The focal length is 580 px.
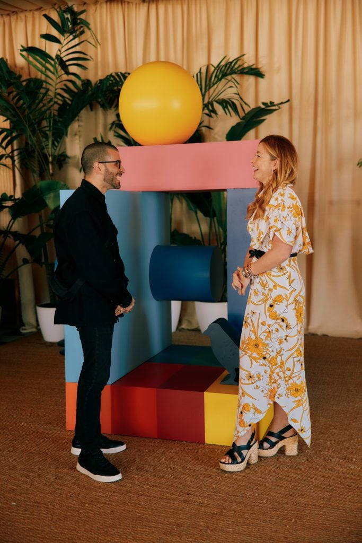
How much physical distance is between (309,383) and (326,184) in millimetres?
1909

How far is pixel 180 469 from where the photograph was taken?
243 centimetres

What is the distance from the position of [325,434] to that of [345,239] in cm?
235

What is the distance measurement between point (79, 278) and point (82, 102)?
9.67ft

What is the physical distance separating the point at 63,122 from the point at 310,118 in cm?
206

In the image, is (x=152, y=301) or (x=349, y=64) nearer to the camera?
(x=152, y=301)

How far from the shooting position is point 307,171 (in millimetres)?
4836

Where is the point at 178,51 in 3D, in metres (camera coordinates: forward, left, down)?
(5.06, 0.02, -1.93)

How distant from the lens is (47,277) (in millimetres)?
4945

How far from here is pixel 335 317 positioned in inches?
191

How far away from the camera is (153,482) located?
2312 mm

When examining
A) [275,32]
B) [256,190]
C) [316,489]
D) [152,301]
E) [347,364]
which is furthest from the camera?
[275,32]

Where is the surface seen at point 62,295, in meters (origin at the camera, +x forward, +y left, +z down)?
(2.32, 0.48, 0.10)

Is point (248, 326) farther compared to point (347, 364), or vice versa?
point (347, 364)

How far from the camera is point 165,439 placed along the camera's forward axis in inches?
109

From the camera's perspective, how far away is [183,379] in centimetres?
291

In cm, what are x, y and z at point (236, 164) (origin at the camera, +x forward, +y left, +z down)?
(280, -27, -52)

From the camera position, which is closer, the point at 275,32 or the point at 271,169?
the point at 271,169

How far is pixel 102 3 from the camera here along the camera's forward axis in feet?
17.0

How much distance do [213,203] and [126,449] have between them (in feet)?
7.53

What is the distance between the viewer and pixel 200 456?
2.57 m

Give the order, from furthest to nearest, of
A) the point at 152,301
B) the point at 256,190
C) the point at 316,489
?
the point at 152,301, the point at 256,190, the point at 316,489

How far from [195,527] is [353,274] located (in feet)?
10.6
